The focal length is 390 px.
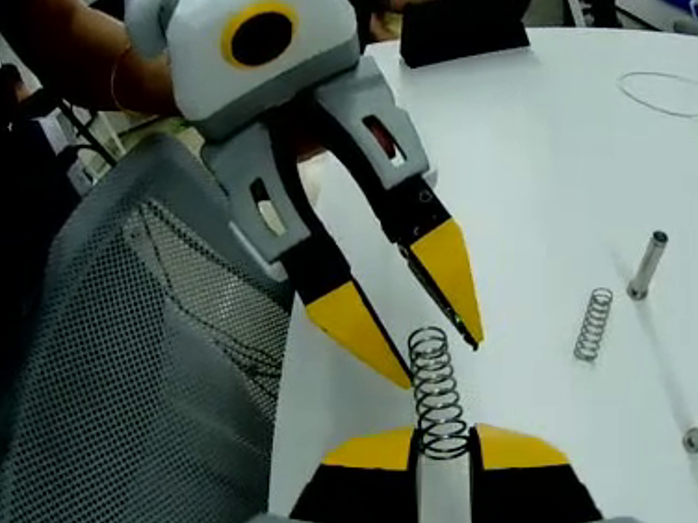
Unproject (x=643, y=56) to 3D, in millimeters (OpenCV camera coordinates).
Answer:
(498, -372, 473)

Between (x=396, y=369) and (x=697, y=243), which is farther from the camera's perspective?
(x=697, y=243)

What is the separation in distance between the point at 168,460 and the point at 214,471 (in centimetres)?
4.9

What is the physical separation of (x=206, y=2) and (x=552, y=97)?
46.9cm

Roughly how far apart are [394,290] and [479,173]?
155mm

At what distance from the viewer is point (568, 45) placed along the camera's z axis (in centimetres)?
54.5

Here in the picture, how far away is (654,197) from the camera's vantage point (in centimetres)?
27.1

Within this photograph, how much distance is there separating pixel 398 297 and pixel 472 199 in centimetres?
12.0

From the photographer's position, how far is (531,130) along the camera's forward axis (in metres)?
0.383

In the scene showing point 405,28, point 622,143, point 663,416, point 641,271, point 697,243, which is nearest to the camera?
point 663,416

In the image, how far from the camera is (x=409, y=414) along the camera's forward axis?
223 mm

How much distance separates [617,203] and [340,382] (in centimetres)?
27.4

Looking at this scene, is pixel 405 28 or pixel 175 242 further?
pixel 405 28

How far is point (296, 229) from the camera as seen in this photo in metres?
0.149

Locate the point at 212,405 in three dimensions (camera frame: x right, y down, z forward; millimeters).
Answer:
(-122, 120, 305)

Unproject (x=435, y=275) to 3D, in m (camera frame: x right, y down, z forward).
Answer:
(0.032, 0.005, 0.141)

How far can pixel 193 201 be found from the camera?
282 millimetres

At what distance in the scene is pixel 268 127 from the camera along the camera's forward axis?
0.156 meters

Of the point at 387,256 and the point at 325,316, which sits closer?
the point at 325,316

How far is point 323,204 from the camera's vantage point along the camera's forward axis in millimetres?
383

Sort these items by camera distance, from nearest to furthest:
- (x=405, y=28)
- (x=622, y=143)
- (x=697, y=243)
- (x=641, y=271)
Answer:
(x=641, y=271) < (x=697, y=243) < (x=622, y=143) < (x=405, y=28)

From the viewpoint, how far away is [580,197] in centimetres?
29.7

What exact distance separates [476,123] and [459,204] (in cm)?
15.1
